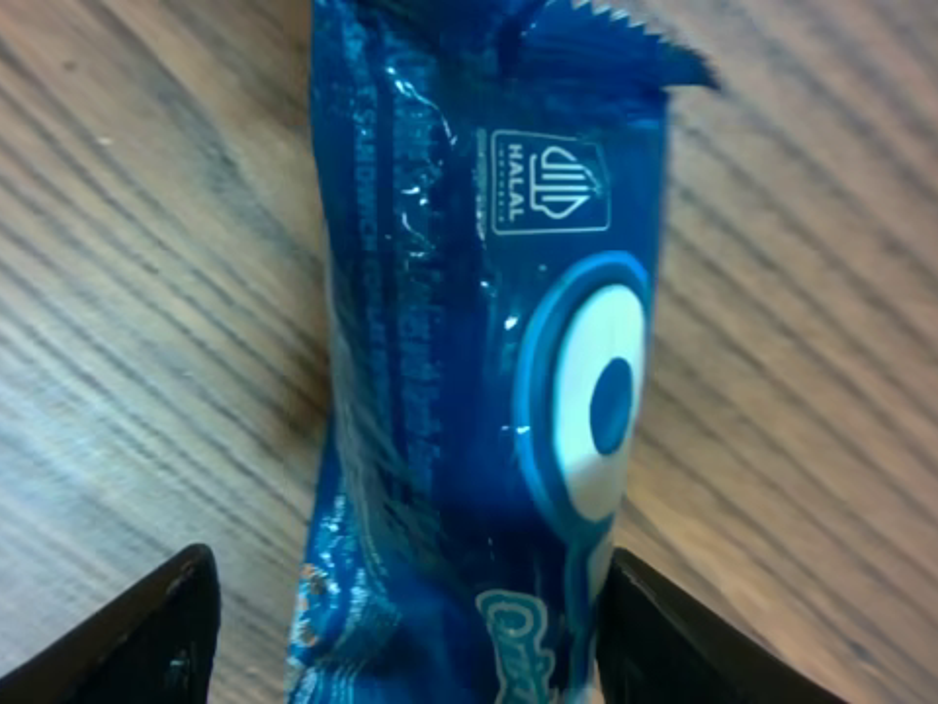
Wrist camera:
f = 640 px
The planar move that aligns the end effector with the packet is 0.9 cm to the right and 6.7 cm up.
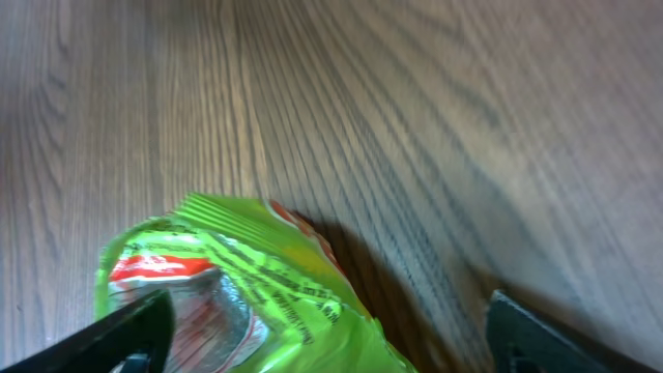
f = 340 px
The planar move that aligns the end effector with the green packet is 1.7 cm to the left and 0.9 cm down.
